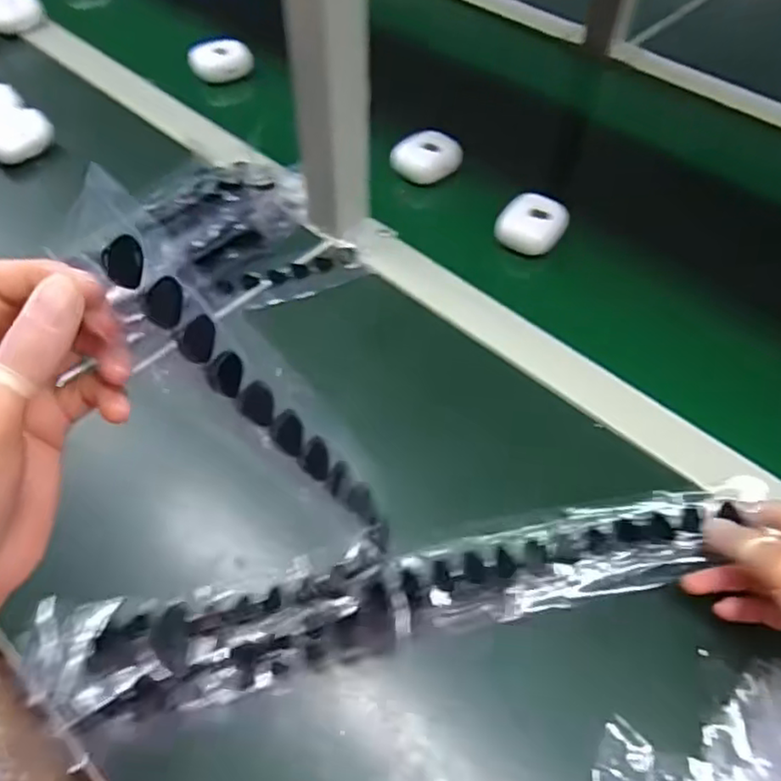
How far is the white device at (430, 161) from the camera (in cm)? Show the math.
Edge pixels: (389, 157), (463, 157)
Real size ≈ 6.9 cm
Apparent size = 463 − 389 = 74 px
Focal length ≈ 650 px
Distance = focal length × real size / apparent size = 650 × 6.9 / 74 = 60.6 cm
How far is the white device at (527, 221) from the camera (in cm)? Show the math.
Edge pixels: (502, 210), (560, 239)
Real size ≈ 5.5 cm
Apparent size = √((560 − 502)² + (239 − 210)²) = 65 px
Distance = focal length × real size / apparent size = 650 × 5.5 / 65 = 55.0 cm
